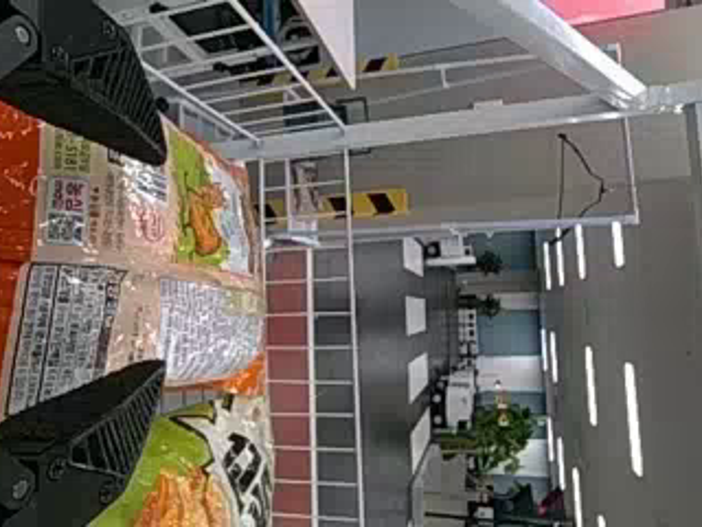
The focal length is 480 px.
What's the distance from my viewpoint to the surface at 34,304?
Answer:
Somewhere near 16.1 centimeters.
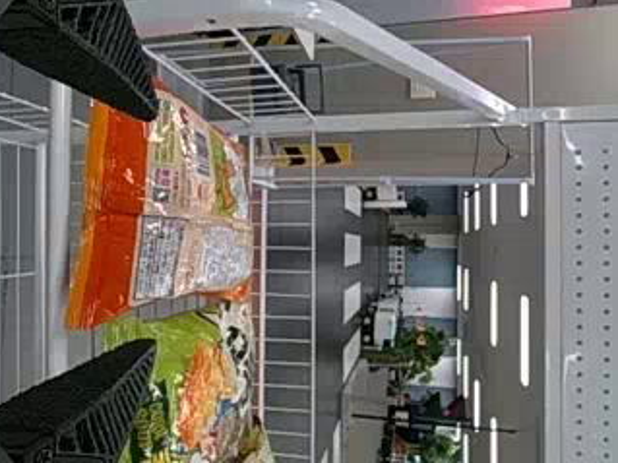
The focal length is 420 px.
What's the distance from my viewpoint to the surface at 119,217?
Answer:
Somewhere near 25.5 centimeters.
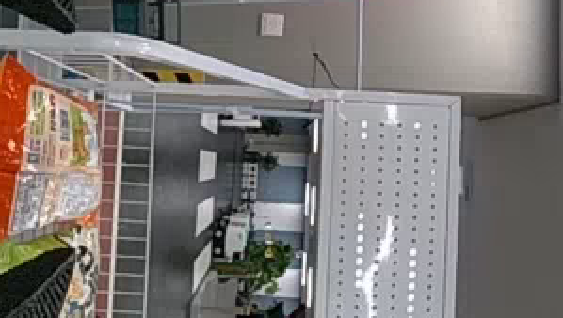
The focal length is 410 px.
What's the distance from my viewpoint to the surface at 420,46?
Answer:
Somewhere near 224.4 centimeters.
